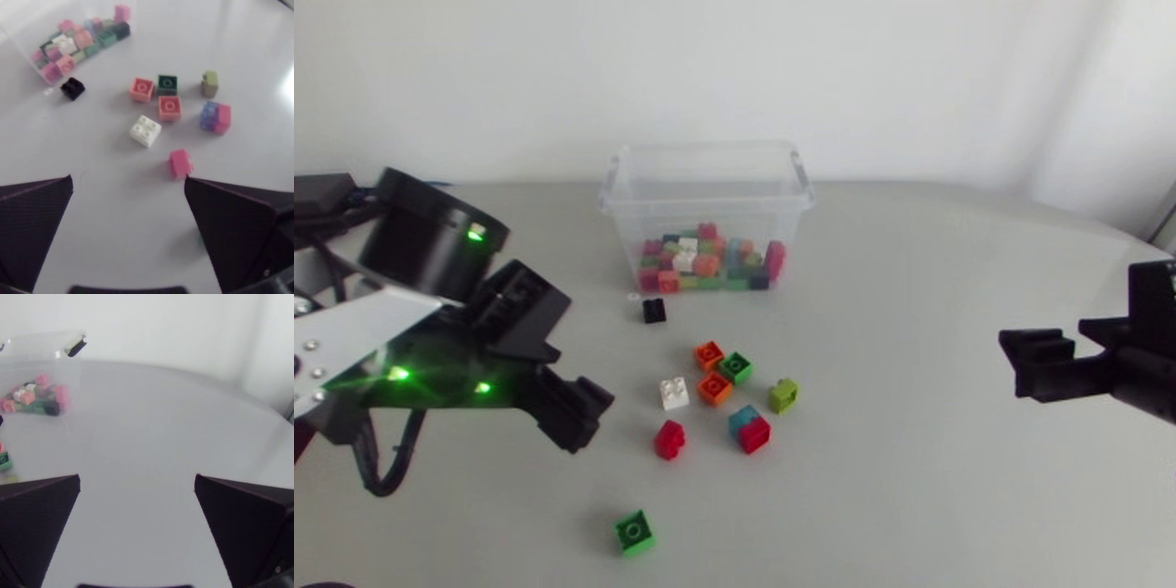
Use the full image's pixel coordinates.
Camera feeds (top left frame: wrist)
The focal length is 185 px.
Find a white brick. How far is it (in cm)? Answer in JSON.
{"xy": [145, 129], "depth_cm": 25.2}
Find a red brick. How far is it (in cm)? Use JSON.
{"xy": [180, 162], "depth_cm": 21.5}
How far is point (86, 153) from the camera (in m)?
0.269
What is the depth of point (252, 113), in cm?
26.2
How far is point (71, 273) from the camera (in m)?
0.193
